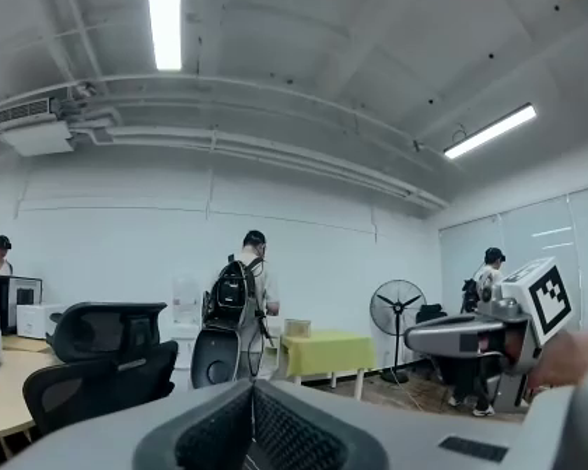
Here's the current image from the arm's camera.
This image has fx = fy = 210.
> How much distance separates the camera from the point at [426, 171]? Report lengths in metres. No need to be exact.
3.8 m
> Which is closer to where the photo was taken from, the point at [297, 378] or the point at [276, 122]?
the point at [297, 378]
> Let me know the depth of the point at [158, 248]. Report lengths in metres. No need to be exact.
2.0 m
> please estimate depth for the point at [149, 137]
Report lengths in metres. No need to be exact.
1.8 m
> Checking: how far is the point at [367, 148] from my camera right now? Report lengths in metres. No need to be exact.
3.3 m
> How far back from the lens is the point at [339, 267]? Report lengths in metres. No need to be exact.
2.8 m
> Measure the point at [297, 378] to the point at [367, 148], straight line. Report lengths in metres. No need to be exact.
3.3 m
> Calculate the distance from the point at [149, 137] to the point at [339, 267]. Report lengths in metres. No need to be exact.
2.7 m
